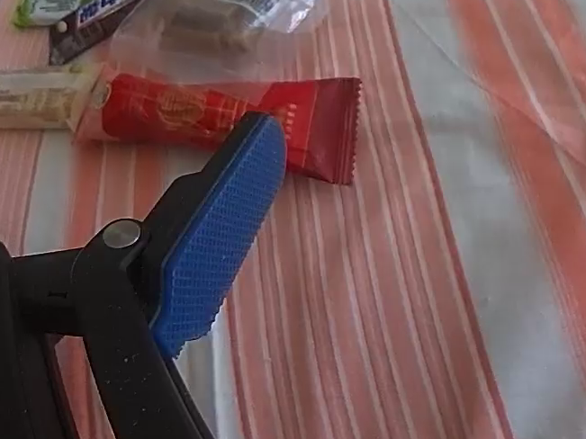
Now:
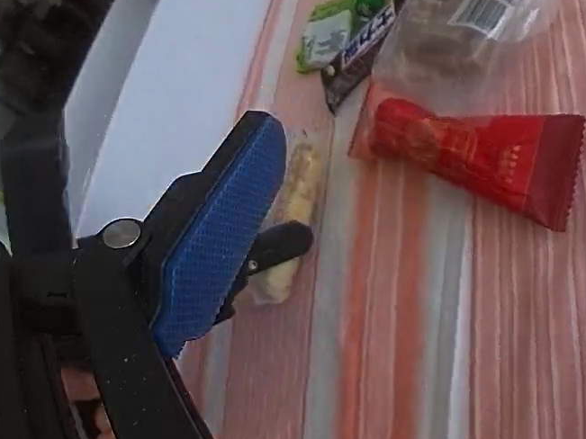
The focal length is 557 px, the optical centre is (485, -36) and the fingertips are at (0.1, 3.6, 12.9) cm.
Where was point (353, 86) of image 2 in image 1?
[82, 50]
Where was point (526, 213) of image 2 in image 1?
[305, 173]
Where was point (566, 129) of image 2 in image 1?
[345, 93]
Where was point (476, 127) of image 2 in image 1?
[244, 92]
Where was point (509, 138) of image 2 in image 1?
[283, 99]
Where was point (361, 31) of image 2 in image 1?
out of view
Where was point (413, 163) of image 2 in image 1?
[159, 129]
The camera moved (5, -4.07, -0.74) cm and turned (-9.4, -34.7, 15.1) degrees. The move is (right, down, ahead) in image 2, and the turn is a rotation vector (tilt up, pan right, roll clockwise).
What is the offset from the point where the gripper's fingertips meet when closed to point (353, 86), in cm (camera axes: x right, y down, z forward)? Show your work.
In image 1: (82, 50)
Lens distortion: too large to triangulate
Depth ≈ 32.5 cm
Right of the camera ≈ -8.0 cm
Down from the camera ≈ 7.4 cm
From the fingertips = (right, down, depth) - fingertips = (-8.0, 7.4, 32.5) - (0.1, 3.6, 12.9) = (-8.1, 3.8, 19.6) cm
Would closing now pinch that exact spot? no
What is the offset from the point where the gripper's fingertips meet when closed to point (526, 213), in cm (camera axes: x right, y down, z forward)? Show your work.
In image 1: (305, 173)
Lens distortion: too large to triangulate
Depth ≈ 19.1 cm
Right of the camera ≈ 1.5 cm
Down from the camera ≈ 9.2 cm
From the fingertips = (right, down, depth) - fingertips = (1.5, 9.2, 19.1) - (0.1, 3.6, 12.9) = (1.4, 5.6, 6.2) cm
Would closing now pinch that exact spot? no
